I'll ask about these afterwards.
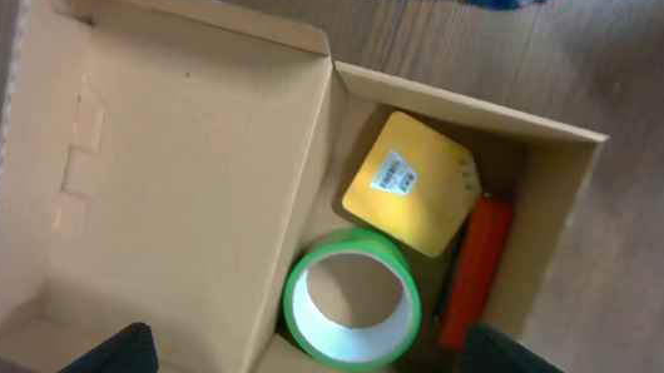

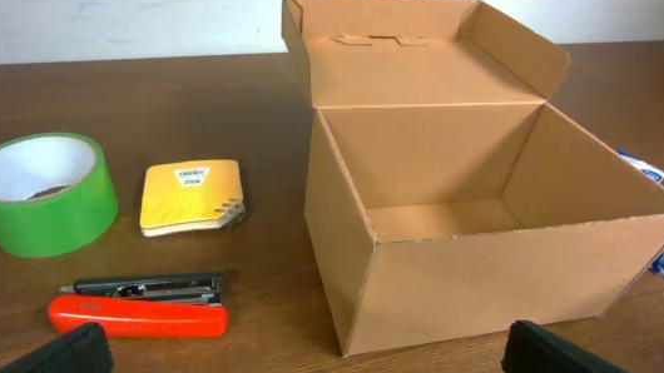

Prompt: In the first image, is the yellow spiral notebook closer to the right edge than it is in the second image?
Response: Yes.

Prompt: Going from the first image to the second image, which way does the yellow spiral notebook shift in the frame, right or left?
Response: Left.

